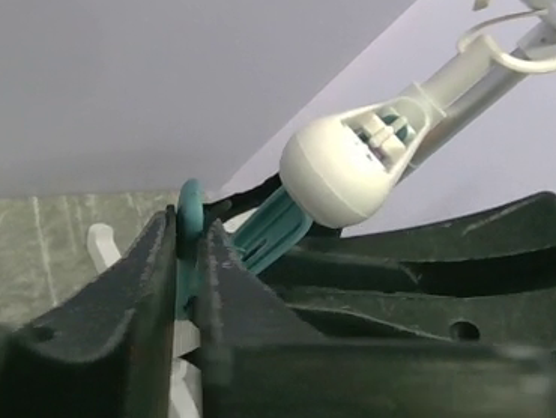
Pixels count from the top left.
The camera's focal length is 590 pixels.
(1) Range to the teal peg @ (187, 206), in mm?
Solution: Approximately 142 mm.
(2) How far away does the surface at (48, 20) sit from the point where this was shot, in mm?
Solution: That's 480 mm.
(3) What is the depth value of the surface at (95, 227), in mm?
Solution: It's roughly 732 mm from the lens.
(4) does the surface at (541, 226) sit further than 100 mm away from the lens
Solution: Yes
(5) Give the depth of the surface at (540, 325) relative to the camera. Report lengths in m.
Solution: Estimated at 0.18 m.
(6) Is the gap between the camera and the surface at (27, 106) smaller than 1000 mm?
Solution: Yes
